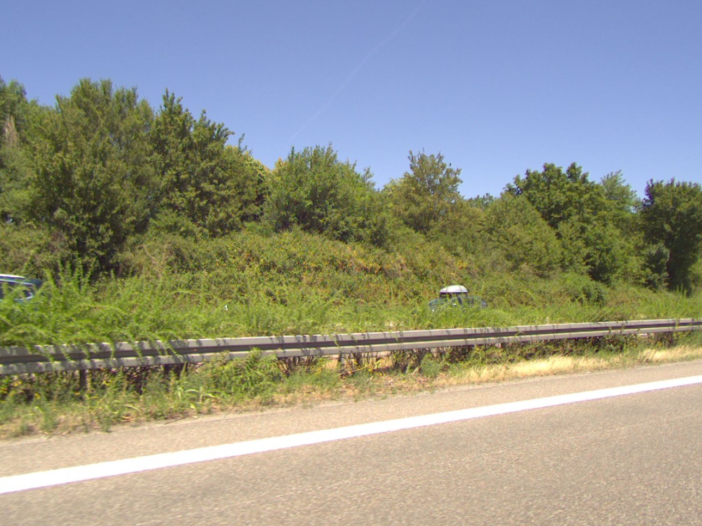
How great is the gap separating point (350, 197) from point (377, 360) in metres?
34.2

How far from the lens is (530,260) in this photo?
50293 mm

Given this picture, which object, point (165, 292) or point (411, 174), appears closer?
point (165, 292)

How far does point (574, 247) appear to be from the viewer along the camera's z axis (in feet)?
180

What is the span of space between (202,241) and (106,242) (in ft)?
21.6

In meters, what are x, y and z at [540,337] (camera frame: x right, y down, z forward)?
(4.01, 1.54, 12.04)

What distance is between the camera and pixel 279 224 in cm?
4009

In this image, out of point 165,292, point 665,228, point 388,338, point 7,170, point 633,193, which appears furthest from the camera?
point 633,193

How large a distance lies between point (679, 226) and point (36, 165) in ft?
198

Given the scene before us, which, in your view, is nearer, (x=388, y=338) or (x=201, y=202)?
(x=388, y=338)

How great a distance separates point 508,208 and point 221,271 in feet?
110

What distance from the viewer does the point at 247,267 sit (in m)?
33.6

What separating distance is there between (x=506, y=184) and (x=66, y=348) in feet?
197

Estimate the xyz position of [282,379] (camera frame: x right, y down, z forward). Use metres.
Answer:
(-0.94, 1.53, 7.20)

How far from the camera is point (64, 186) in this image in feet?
84.9

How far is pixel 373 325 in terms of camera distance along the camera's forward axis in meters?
8.52

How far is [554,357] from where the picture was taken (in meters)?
10.6

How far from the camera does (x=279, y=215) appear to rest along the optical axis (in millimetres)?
39996

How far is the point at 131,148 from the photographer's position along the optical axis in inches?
1211

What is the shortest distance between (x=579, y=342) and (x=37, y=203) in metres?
26.2

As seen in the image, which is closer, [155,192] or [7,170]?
[7,170]

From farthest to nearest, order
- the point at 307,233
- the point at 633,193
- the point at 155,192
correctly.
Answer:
the point at 633,193, the point at 307,233, the point at 155,192

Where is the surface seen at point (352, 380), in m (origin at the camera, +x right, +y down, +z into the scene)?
(0.00, 1.65, 7.85)
